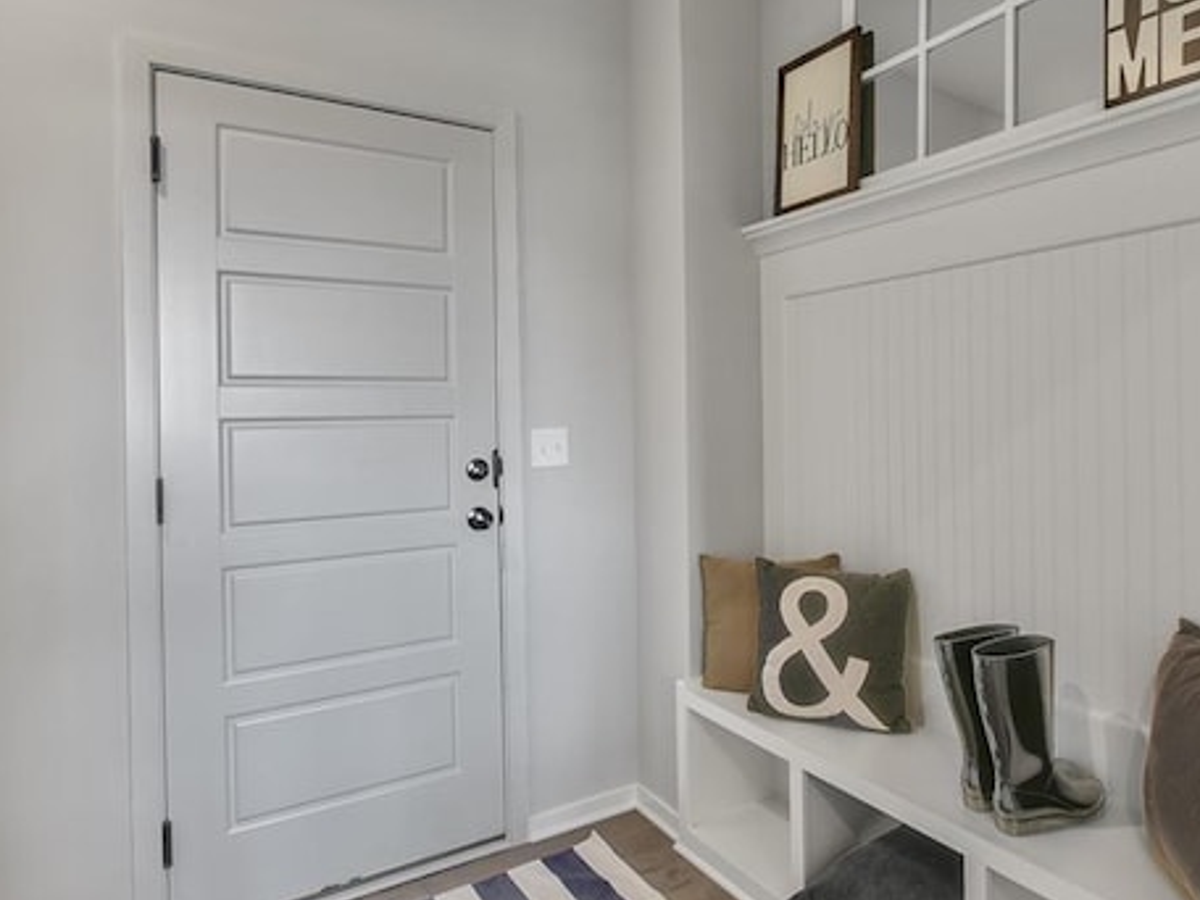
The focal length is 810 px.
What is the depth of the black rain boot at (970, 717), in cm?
148.0
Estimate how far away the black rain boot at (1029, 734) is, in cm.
142.4
